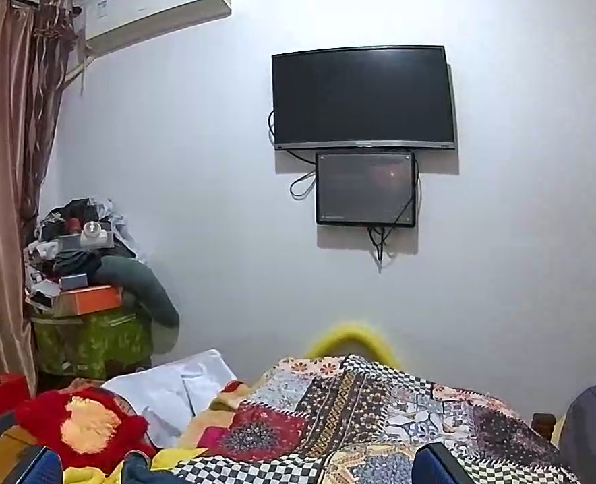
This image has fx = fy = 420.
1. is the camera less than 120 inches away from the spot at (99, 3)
yep
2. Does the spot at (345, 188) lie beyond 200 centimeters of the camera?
nope
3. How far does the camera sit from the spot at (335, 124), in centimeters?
about 166.1 centimeters
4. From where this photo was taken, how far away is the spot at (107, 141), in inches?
about 81.3 inches
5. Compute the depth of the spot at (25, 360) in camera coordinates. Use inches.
about 61.9 inches
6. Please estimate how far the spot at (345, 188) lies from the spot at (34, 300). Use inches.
about 57.6 inches
